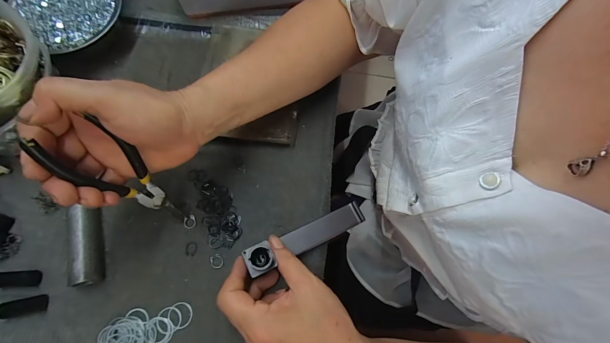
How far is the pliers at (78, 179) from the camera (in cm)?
23.6
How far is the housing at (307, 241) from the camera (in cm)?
27.7
